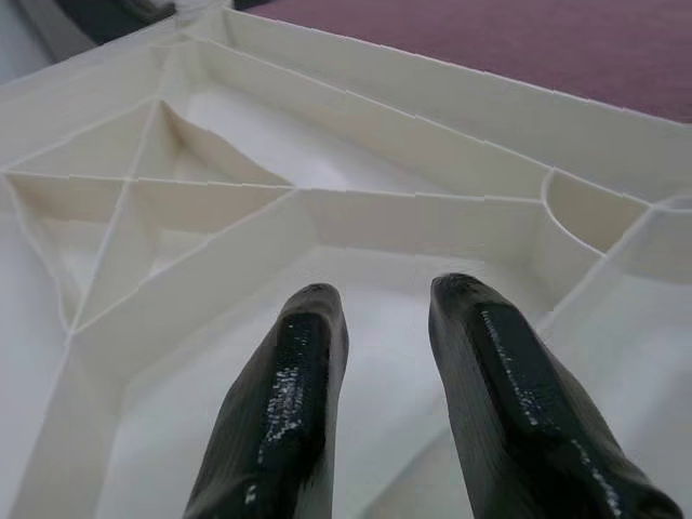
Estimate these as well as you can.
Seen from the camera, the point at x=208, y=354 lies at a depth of 15.4 cm.
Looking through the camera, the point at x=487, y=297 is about 7.8 cm away.
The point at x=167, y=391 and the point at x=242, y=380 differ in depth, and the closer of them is the point at x=242, y=380.
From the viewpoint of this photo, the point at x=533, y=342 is 6.8 cm away.
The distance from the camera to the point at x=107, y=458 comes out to 13.7 cm.
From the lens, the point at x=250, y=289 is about 16.4 cm away.
